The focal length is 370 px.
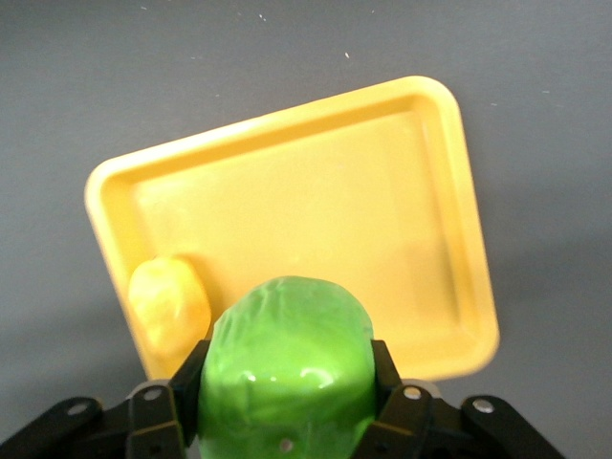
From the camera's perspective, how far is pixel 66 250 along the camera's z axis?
0.365 m

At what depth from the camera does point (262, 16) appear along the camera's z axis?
313 millimetres

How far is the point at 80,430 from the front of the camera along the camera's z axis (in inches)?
3.88

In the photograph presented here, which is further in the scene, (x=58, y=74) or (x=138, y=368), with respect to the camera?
(x=138, y=368)

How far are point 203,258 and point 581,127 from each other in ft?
1.167

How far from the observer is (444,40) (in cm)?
30.7

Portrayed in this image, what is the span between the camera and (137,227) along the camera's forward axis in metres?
0.353

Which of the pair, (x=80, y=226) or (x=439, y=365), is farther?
(x=80, y=226)

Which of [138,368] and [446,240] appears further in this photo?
[138,368]

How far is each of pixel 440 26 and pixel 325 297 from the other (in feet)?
0.898

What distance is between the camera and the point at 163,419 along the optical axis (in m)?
0.100

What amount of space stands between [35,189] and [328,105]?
0.293 metres

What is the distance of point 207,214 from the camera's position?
347mm

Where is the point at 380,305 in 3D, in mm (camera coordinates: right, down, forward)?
(68, 71, 352)

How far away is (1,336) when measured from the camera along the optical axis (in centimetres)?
38.8

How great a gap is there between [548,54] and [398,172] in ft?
0.506

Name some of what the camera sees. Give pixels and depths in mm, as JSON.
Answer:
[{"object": "tray", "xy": [402, 220], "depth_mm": 336}]

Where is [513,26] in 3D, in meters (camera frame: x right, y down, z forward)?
(0.169, -0.169, 0.302)
